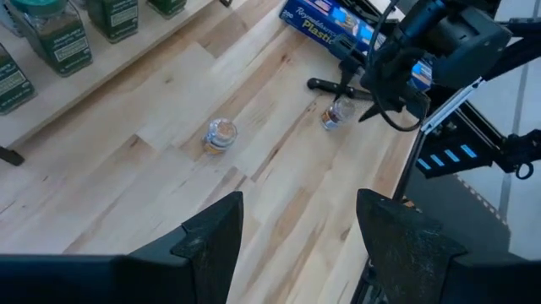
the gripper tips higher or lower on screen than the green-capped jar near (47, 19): lower
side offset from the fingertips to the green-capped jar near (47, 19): left: 21.2 centimetres
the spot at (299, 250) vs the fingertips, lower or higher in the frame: lower
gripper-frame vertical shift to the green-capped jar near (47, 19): up: 8.6 centimetres
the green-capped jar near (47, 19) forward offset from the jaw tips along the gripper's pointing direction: 17.2 centimetres
